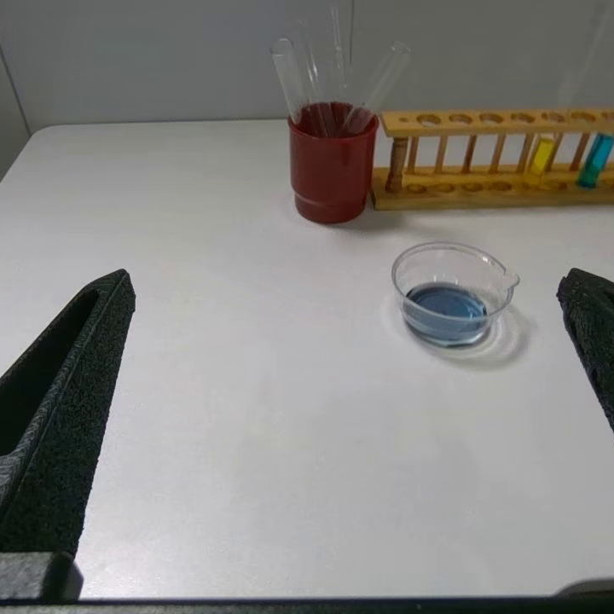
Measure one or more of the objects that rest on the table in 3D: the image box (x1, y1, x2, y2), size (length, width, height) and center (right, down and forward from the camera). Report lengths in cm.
1. clear glass dish: [391, 242, 520, 347], [10.0, 9.7, 2.6], [11.8, -1.5, 42.7] cm

